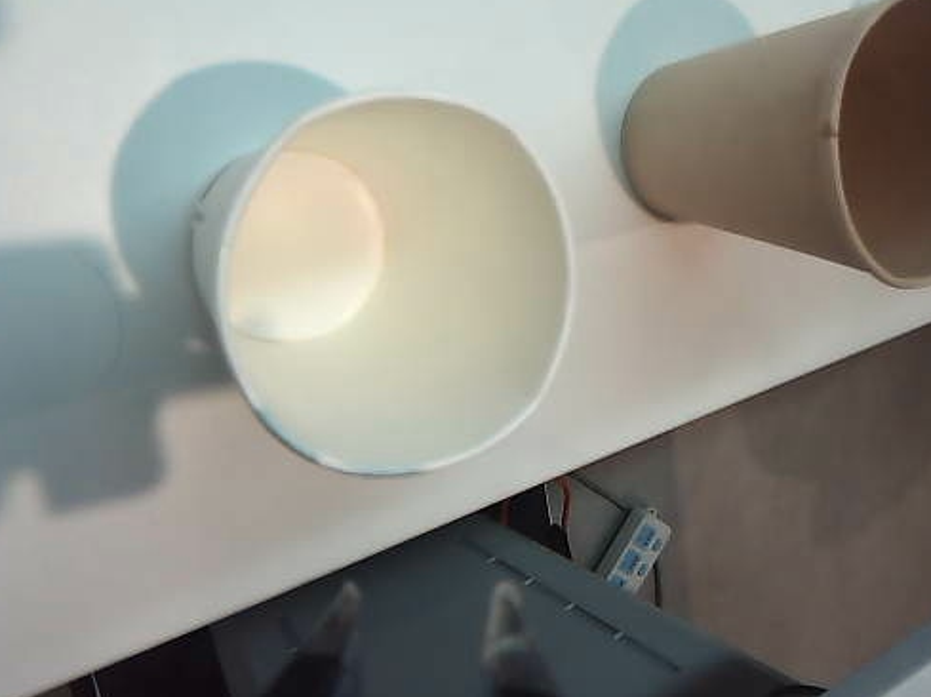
Question: Which lies nearer to the arm's fingertips, the tan cup at column 903, row 149 or the white cup at column 383, row 254?
Answer: The white cup

